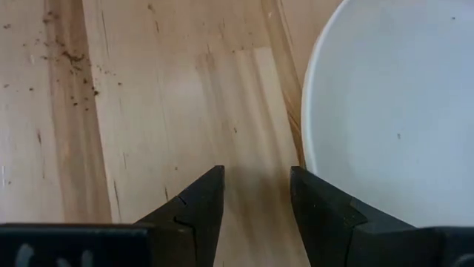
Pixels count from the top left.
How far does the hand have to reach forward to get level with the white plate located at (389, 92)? 2.6 cm along the approach axis.
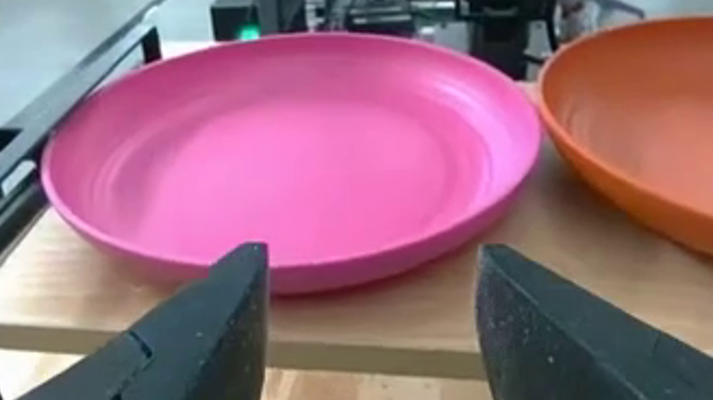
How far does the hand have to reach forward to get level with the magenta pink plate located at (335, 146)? 19.3 cm along the approach axis.
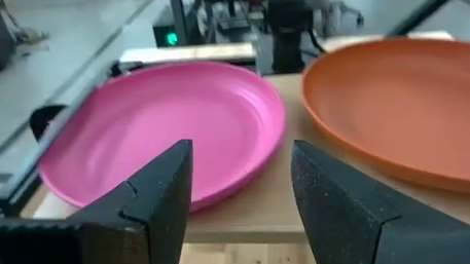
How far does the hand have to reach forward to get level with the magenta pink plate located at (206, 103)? 19.7 cm along the approach axis.
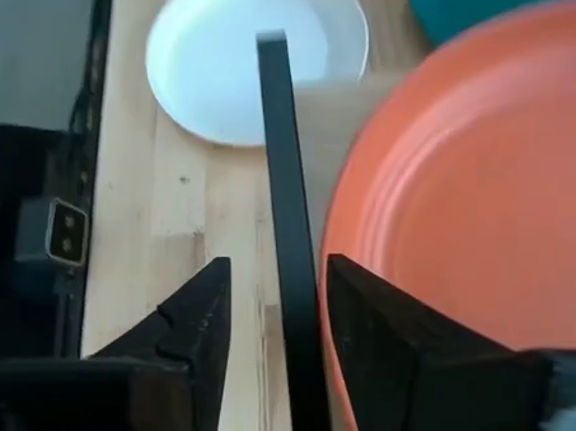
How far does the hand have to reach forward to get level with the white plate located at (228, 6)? 33.3 cm along the approach axis.
